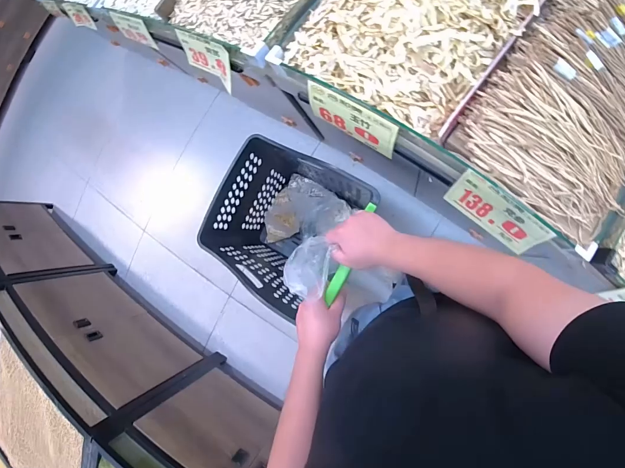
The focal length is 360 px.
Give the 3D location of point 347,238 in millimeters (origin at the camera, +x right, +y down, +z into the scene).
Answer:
(58, 7, 594)

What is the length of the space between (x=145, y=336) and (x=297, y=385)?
1.066 metres

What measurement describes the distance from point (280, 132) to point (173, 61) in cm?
69.6

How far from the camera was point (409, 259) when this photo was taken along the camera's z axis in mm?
509

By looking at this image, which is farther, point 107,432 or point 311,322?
point 107,432

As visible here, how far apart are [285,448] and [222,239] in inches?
32.46

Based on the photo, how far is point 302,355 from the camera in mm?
545

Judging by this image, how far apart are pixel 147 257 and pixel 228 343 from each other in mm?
633

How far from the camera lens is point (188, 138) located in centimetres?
166.1

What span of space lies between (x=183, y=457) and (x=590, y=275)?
44.04 inches

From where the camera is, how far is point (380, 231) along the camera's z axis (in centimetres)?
56.7

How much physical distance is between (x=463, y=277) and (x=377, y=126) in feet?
1.250

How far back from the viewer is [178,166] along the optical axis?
68.06 inches

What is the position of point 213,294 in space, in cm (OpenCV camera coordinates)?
(-46.0, 26.0, 160.2)

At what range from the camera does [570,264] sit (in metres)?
0.589

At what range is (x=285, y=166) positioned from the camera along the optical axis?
53.00 inches

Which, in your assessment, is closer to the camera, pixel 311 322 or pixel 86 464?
pixel 311 322

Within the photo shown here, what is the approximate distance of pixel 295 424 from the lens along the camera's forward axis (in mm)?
448

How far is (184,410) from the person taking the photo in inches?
40.64

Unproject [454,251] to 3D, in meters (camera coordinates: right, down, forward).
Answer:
(0.179, 0.019, 0.435)
